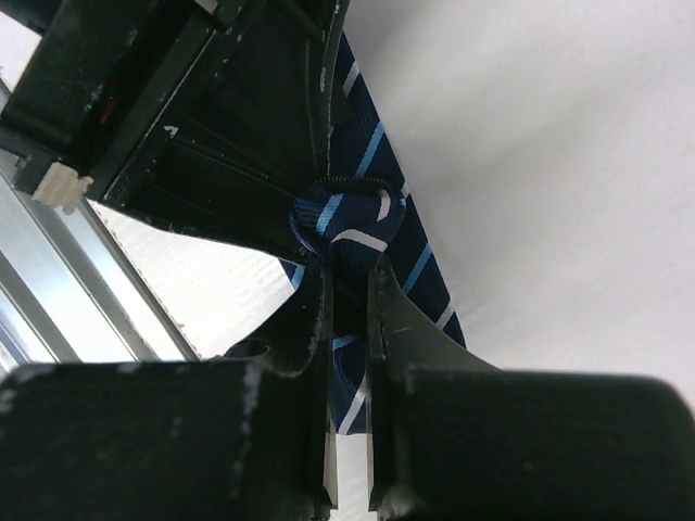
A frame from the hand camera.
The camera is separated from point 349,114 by 0.162 m.
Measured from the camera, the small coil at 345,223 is 0.142 m away.
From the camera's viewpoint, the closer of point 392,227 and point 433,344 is point 433,344.
